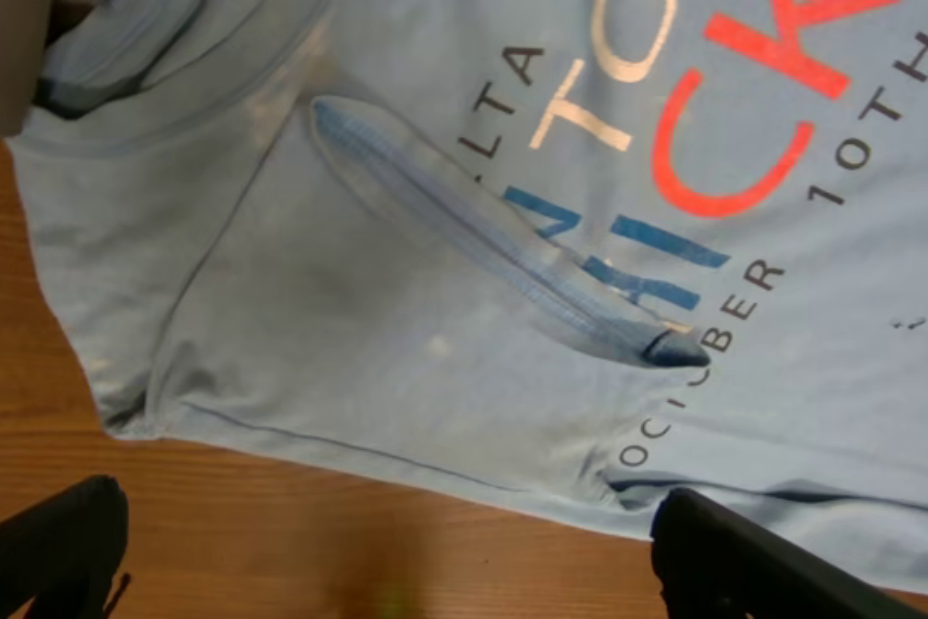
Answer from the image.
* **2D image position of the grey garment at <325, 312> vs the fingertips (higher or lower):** higher
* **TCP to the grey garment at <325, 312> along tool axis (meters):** 0.143
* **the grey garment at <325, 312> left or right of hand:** left
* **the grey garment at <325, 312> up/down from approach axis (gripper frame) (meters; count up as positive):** -0.033
